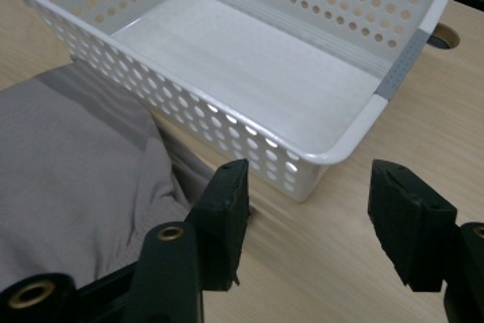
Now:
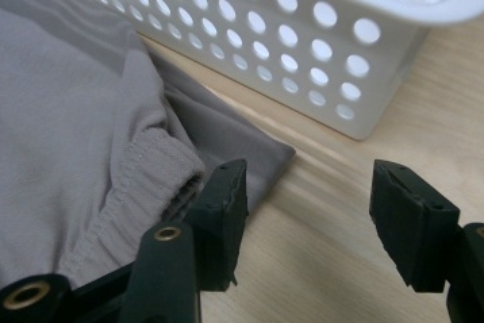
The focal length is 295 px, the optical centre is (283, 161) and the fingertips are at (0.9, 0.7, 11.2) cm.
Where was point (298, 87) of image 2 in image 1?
[260, 167]
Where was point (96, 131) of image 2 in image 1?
[123, 189]
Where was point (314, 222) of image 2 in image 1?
[270, 262]
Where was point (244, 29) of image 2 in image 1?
[226, 132]
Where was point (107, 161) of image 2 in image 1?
[132, 213]
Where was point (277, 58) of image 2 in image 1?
[246, 151]
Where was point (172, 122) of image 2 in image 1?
[176, 190]
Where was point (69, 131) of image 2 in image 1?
[101, 186]
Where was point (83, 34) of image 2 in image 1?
[112, 113]
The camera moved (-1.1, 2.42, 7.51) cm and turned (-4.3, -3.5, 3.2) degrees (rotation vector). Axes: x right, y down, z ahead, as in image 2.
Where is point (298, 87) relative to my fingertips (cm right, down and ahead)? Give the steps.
In image 1: (260, 167)
Lens distortion: small
With the camera's turn undone = (260, 167) rotated by (4.3, 3.5, -3.2) degrees = (278, 146)
Shift in y = 146 − 87 = 59 px
Pixels from centre = 146 − 161 = -15 px
Depth = (focal length × move down − pixels from centre × move ahead) ÷ shift = (295 × 2.42 − (-15) × 7.51) ÷ 59 = (713.9 − (-112.65)) ÷ 59 = 826.55 ÷ 59 = 14.0 cm
Right of the camera = (x − centre x) × depth ÷ focal length = (298 − 283) × 14.0 ÷ 295 = 0.7 cm
Down from the camera = (y − centre y) × depth ÷ focal length = (87 − 161) × 14.0 ÷ 295 = -3.5 cm
Offset = (right, down, depth) − fingertips = (0.7, -3.5, 14.0) − (0.9, 0.7, 11.2) = (-0.2, -4.2, 2.8) cm
Between the fingers? no
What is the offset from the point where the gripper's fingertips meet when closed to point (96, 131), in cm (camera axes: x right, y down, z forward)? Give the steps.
In image 1: (123, 189)
Lens distortion: small
With the camera's turn undone = (123, 189) rotated by (4.3, 3.5, -3.2) degrees = (147, 174)
Shift in x = 147 − 96 = 51 px
Pixels from centre = 147 − 283 = -136 px
Depth = (focal length × move right − pixels from centre × move ahead) ÷ shift = (295 × (-1.1) − (-136) × 7.51) ÷ 51 = (-324.5 − (-1021.36)) ÷ 51 = 696.86 ÷ 51 = 13.7 cm
Right of the camera = (x − centre x) × depth ÷ focal length = (96 − 283) × 13.7 ÷ 295 = -8.7 cm
Down from the camera = (y − centre y) × depth ÷ focal length = (131 − 161) × 13.7 ÷ 295 = -1.4 cm
Offset = (right, down, depth) − fingertips = (-8.7, -1.4, 13.7) − (0.9, 0.7, 11.2) = (-9.6, -2.1, 2.5) cm
Between the fingers? no
